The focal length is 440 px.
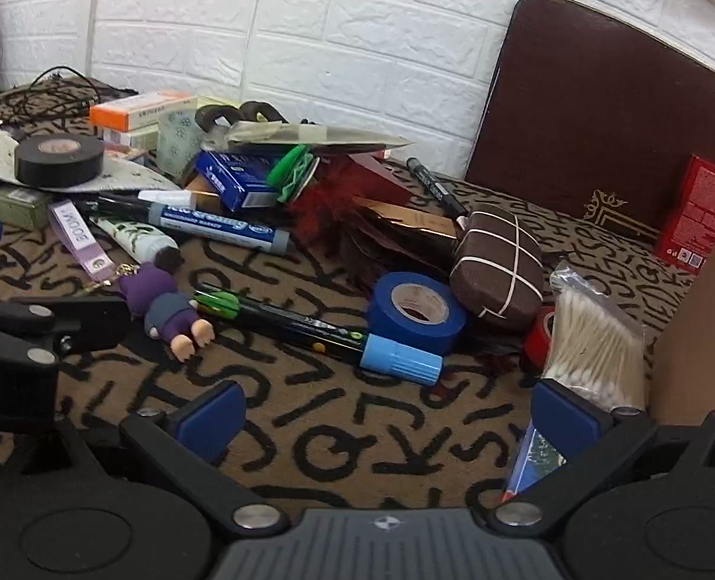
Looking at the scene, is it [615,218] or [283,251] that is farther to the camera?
[615,218]

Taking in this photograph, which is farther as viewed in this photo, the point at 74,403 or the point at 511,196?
the point at 511,196

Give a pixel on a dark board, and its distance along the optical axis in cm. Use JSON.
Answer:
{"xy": [623, 114], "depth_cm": 36.3}

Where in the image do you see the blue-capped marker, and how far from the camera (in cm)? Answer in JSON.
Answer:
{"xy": [319, 331], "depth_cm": 20.9}

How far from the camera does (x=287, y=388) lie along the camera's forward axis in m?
0.19

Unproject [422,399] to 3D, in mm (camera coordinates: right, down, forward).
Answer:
(29, 50, 197)

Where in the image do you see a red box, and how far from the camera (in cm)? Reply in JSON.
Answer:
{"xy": [706, 216], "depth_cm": 32.6}

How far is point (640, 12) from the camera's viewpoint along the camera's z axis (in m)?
0.33

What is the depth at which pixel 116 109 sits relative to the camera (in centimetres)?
33.6

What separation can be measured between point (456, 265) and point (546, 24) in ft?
0.97

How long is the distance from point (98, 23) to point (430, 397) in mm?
686

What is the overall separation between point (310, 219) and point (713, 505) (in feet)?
0.78

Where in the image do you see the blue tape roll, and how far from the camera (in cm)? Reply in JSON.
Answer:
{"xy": [417, 314], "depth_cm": 22.8}

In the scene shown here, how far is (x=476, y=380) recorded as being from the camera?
210 millimetres

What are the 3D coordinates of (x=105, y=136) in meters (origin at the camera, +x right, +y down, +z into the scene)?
(-0.236, -0.140, 0.346)

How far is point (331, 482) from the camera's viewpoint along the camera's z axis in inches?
6.11

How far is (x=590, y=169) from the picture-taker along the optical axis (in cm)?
39.2

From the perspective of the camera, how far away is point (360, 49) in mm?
421

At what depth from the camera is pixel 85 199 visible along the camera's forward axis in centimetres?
24.9

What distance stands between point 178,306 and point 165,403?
0.05 metres

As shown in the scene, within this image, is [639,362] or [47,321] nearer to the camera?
[47,321]
